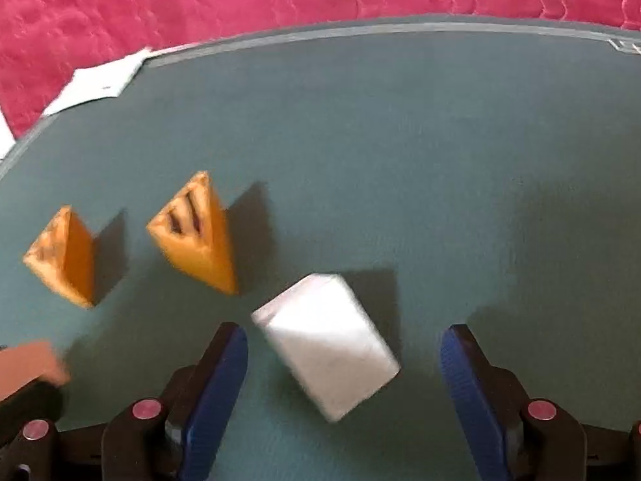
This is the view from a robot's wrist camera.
how wide the white block at <316, 324> is? Tell me briefly.
Answer:
Maybe 1.2in.
I'd like the distance from the camera to the white block at <316, 324>. Tell me briefly.
Answer:
4.9in.
